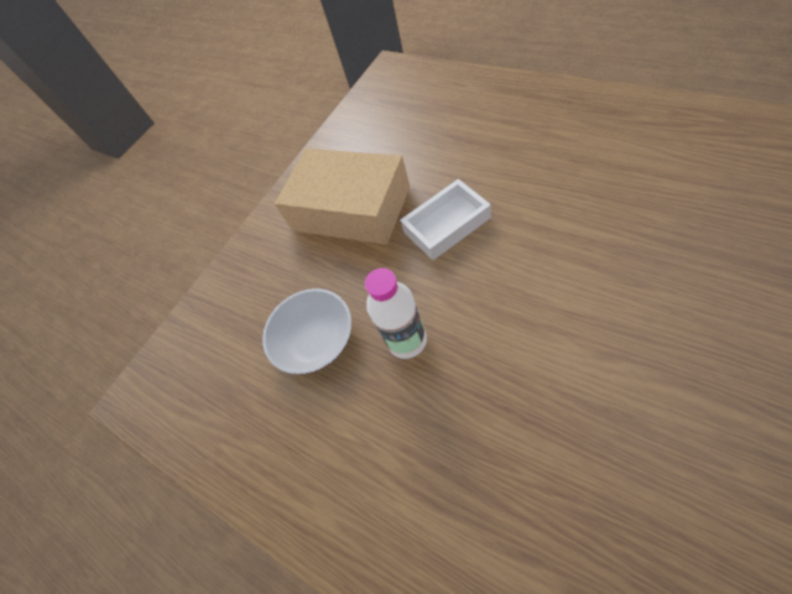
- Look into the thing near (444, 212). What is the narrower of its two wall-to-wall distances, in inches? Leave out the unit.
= 2.1
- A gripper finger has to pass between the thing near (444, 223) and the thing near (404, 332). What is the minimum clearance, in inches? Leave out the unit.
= 3.6
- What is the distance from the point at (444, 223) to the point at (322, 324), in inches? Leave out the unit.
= 8.5
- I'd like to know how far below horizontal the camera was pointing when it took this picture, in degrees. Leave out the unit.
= 58
